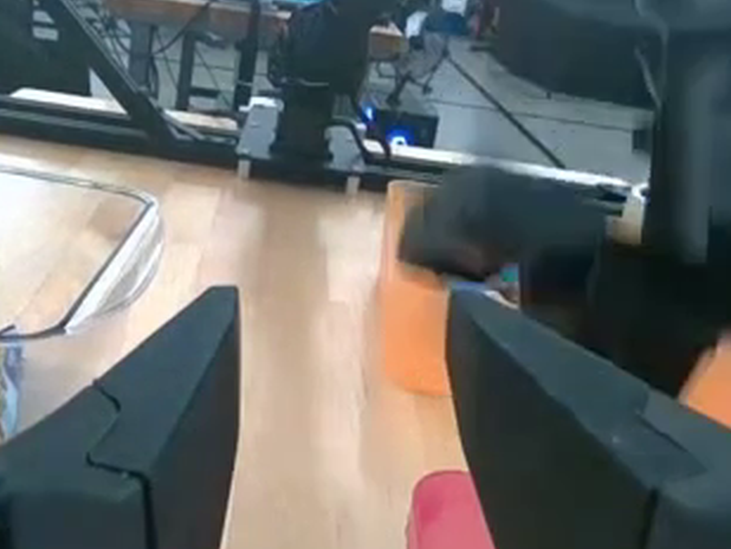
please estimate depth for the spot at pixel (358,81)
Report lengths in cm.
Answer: 69.7 cm.
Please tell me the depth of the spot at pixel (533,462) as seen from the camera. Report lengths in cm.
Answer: 8.6 cm.
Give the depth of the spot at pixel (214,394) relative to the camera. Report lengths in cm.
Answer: 8.4 cm.
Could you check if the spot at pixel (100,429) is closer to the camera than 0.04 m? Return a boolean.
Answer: False
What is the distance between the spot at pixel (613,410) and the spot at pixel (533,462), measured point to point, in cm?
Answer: 1.3 cm.
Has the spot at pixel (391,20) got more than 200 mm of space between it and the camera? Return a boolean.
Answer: True
